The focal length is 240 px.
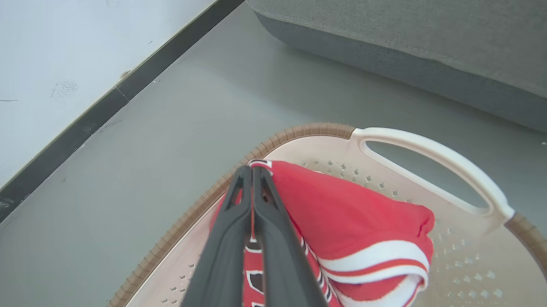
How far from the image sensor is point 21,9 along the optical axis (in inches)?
12.80

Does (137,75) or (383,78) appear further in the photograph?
(137,75)

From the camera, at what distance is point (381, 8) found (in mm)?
271

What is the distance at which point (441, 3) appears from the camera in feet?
0.761

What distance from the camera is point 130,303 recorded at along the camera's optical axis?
0.171m

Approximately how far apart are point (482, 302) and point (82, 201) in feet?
1.852

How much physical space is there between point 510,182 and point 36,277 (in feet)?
2.383

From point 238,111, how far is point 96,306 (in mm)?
385

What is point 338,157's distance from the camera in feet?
0.759

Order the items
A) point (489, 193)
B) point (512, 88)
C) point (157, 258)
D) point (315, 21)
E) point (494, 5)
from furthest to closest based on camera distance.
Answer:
point (315, 21) > point (512, 88) > point (494, 5) > point (157, 258) > point (489, 193)

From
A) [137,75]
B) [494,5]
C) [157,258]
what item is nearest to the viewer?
[157,258]

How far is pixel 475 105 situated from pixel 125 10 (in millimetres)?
606

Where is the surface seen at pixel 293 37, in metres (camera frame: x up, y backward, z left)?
(0.196, -0.406, -0.034)

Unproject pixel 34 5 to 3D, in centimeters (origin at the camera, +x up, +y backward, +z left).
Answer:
(23.9, -33.6, 38.1)

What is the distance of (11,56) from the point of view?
0.341m

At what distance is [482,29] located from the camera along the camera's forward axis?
22.7 cm

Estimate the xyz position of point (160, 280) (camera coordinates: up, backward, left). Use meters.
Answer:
(-0.106, -0.189, 0.094)

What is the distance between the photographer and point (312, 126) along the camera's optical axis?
0.213 m

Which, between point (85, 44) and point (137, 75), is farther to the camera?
point (137, 75)

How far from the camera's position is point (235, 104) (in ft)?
1.528

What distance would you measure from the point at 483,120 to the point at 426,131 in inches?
3.42

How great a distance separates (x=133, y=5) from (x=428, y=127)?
578mm

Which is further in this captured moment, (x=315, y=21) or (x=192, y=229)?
(x=315, y=21)
